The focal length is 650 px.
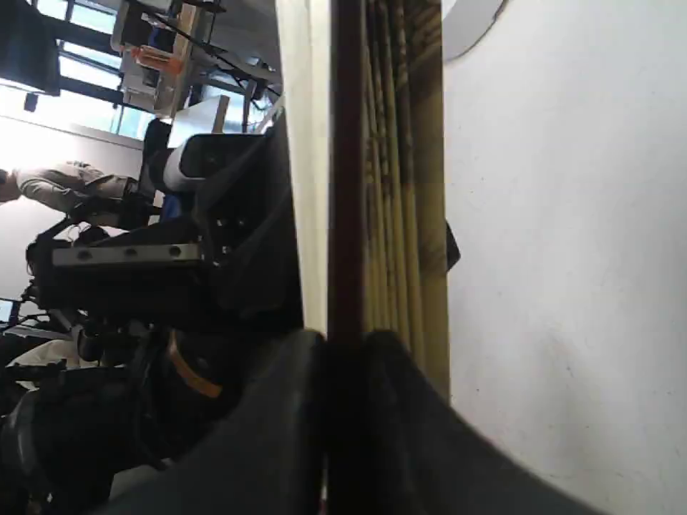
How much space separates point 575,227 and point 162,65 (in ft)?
10.08

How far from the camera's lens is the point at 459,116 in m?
0.43

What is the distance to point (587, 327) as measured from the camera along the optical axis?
0.946ft

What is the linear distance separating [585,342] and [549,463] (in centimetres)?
5.7

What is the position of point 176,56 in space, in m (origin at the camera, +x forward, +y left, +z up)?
(3.009, 0.787, 0.946)

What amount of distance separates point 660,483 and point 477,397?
121 mm

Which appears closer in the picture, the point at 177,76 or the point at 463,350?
the point at 463,350

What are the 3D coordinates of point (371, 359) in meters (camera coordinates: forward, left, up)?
(0.102, -0.004, -0.016)

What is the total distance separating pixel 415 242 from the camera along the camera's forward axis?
5.67 inches

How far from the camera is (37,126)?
144.62 inches

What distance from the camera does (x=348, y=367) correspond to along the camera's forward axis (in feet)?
0.33

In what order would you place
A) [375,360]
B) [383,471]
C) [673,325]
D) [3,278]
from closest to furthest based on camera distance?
[383,471] < [375,360] < [673,325] < [3,278]

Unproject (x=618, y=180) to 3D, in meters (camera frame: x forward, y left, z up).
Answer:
(0.284, -0.120, 0.034)

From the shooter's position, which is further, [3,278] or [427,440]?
[3,278]

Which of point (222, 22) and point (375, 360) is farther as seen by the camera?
point (222, 22)

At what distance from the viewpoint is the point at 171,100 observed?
3.13 metres

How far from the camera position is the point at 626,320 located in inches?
10.59

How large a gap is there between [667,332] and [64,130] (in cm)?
394.8

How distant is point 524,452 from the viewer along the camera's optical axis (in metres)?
0.32

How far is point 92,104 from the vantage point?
13.217 feet

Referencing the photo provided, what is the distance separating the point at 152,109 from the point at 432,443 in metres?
3.58

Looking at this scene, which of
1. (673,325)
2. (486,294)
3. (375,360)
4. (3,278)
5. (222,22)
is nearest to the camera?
(375,360)

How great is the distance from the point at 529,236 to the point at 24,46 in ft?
11.89
